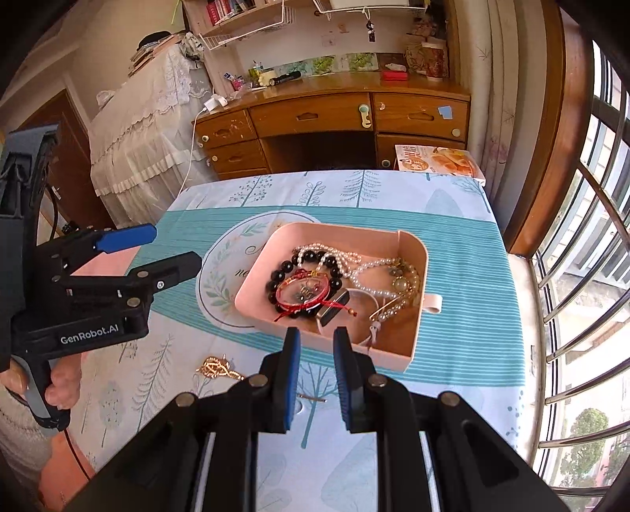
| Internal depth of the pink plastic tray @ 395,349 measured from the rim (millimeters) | 45 |
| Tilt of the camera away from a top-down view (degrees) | 41 |
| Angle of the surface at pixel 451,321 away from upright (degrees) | 90 |
